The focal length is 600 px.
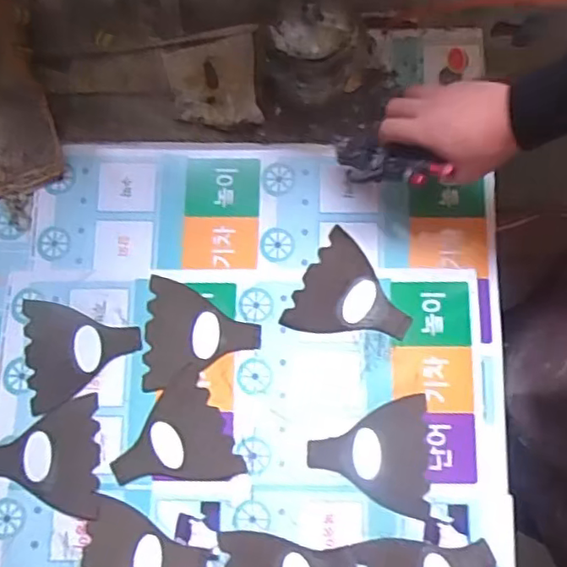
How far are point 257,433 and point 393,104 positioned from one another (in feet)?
1.183

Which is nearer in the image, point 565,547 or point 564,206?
point 565,547

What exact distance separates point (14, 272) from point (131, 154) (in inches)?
7.23

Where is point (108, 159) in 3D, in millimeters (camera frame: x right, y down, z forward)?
(-197, -140, 676)

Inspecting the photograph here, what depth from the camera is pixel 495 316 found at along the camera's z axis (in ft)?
2.060

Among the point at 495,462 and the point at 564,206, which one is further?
the point at 564,206

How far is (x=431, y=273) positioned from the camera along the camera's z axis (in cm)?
63.9

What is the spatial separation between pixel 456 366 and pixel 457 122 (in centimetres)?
24.8

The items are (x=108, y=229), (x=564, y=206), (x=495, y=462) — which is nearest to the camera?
(x=495, y=462)

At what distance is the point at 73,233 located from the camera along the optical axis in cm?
66.6

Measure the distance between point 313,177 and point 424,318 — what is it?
0.650 ft

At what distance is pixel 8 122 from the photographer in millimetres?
657

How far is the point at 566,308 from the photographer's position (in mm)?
567

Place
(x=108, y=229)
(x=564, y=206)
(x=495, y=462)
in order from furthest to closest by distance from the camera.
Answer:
(x=564, y=206)
(x=108, y=229)
(x=495, y=462)

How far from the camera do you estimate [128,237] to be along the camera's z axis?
66.0cm

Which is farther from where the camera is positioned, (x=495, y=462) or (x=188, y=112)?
(x=188, y=112)

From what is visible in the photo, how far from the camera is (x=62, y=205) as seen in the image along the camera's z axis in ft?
2.198

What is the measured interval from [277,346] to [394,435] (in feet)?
0.500

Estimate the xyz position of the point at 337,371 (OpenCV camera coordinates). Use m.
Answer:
(0.057, 0.093, 0.628)

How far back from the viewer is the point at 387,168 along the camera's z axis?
0.581 m

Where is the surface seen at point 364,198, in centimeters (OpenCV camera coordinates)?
(9.0, -9.3, 65.6)

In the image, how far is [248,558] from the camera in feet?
1.967

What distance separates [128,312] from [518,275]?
677 mm
